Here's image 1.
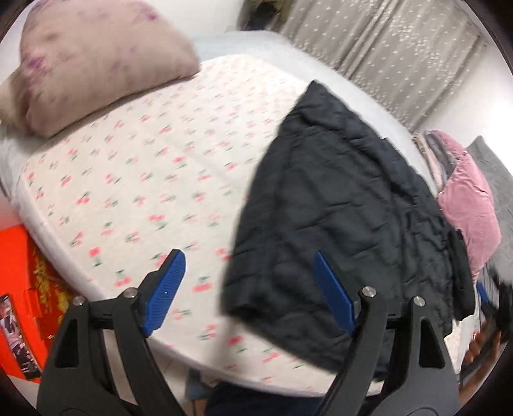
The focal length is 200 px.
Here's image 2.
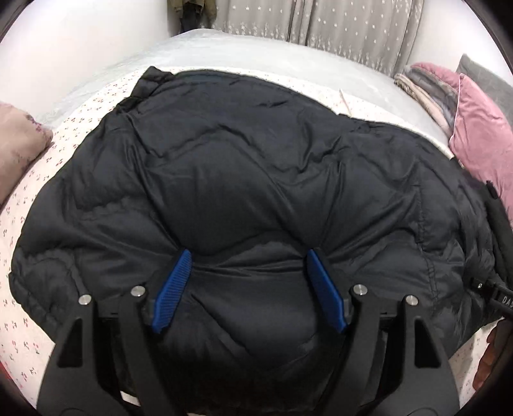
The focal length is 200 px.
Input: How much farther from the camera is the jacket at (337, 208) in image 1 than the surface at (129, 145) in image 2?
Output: 11.0 cm.
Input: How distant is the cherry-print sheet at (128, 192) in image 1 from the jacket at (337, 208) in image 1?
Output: ~25.3 cm.
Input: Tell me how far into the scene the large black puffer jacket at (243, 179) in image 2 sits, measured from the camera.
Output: ~11.5 cm.
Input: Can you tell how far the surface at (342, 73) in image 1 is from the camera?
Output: ~174.0 cm.
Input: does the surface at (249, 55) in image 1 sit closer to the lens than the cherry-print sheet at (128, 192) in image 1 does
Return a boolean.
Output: False
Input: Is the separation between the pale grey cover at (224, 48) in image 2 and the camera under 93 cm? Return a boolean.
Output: True
